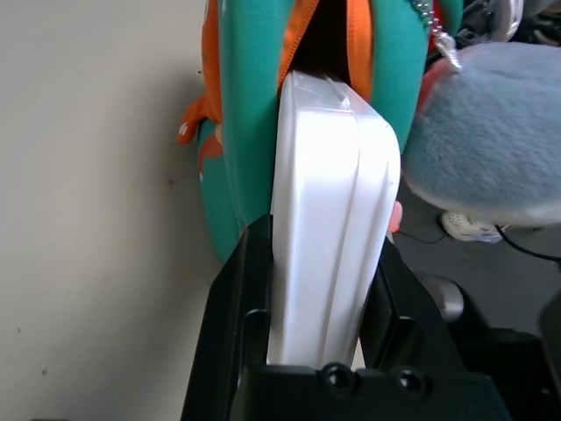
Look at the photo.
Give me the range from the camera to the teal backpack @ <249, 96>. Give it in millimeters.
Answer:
125
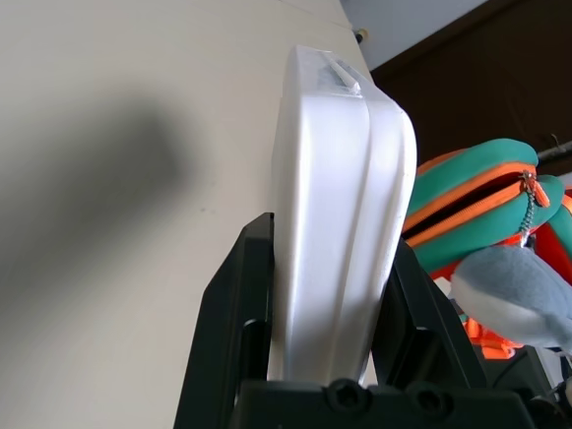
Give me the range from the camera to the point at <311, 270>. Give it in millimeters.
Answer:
88
